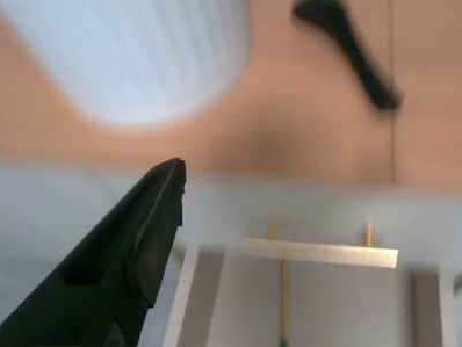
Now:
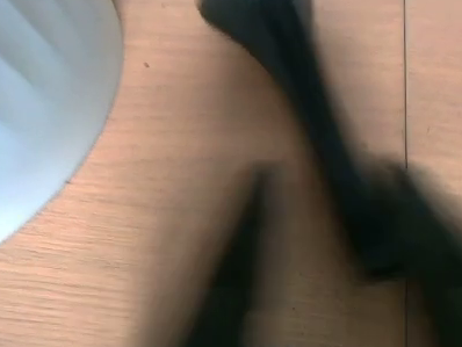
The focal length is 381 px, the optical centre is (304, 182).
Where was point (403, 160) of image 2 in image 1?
[389, 76]
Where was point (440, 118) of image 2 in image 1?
[406, 59]
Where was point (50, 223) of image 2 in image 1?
[226, 99]
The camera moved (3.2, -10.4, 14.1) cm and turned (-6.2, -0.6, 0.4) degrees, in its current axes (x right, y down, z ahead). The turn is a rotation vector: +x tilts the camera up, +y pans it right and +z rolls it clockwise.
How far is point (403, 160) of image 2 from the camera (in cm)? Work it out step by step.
Same point in image 1: (389, 76)
Lens distortion: small
Without the rotation = (389, 76) rotated by (6.2, 0.6, -0.4) degrees = (396, 29)
Shift in y = 29 - 160 = -131 px
Pixels from centre = 29 - 182 = -153 px
Depth = (focal length * move down - pixels from centre * move ahead) / shift = (381 * (-10.4) - (-153) * 14.1) / (-131) = (-3962.4 - (-2157.3)) / (-131) = -1805.1 / (-131) = 13.8 cm
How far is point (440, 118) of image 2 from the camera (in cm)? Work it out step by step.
Same point in image 1: (406, 59)
Lens distortion: small
Without the rotation = (406, 59) rotated by (6.2, 0.6, -0.4) degrees = (414, 10)
Shift in y = 10 - 118 = -108 px
Pixels from centre = 10 - 182 = -172 px
Depth = (focal length * move down - pixels from centre * move ahead) / shift = (381 * (-10.4) - (-172) * 14.1) / (-108) = (-3962.4 - (-2425.2)) / (-108) = -1537.2 / (-108) = 14.2 cm
